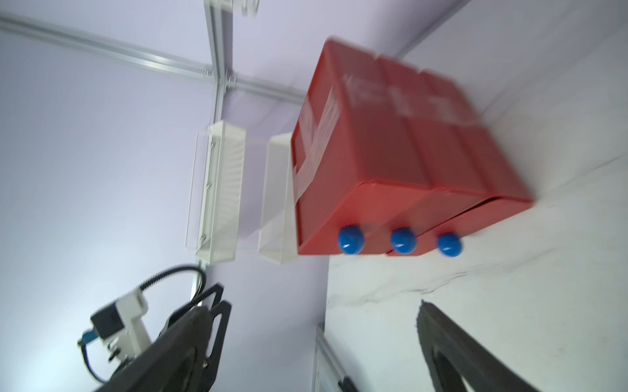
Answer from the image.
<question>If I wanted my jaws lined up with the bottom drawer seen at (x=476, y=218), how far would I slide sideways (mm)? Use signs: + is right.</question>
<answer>197</answer>
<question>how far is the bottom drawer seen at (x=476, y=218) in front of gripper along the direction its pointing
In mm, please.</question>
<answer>161</answer>
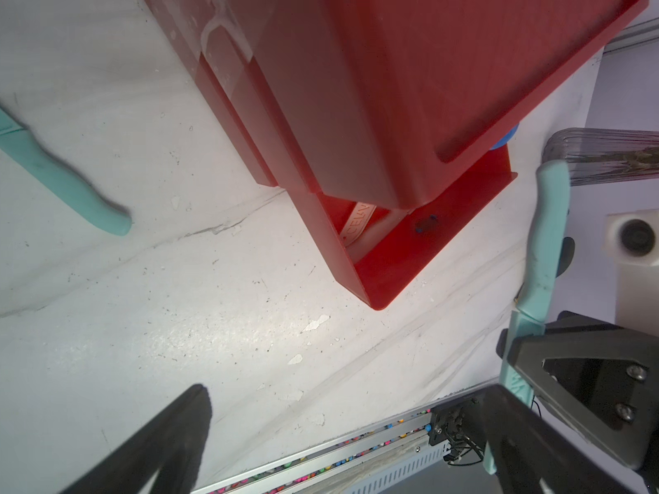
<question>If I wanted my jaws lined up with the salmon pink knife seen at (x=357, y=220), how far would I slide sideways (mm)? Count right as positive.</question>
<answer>6</answer>
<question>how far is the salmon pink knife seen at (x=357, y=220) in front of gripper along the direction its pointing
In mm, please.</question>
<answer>171</answer>
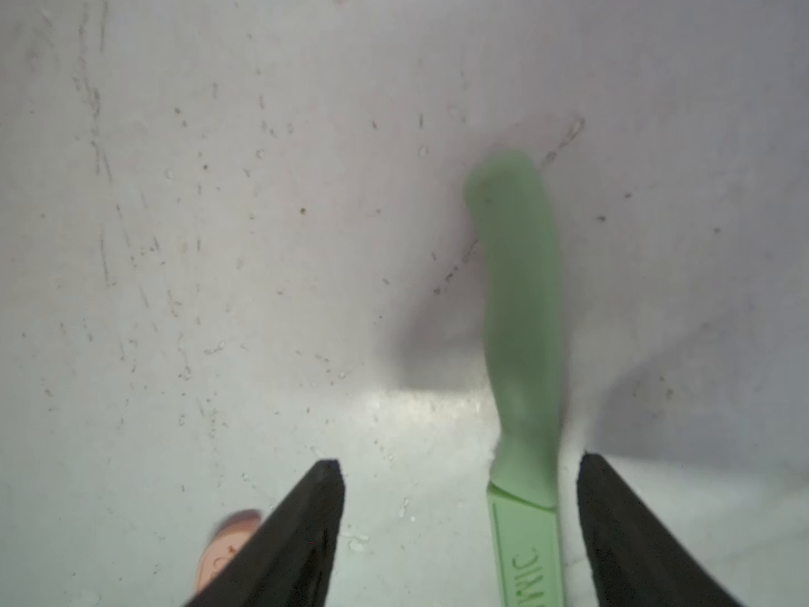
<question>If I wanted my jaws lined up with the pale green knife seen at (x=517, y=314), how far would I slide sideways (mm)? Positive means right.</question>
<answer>16</answer>
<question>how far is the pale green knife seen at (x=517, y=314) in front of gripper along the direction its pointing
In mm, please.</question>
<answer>21</answer>
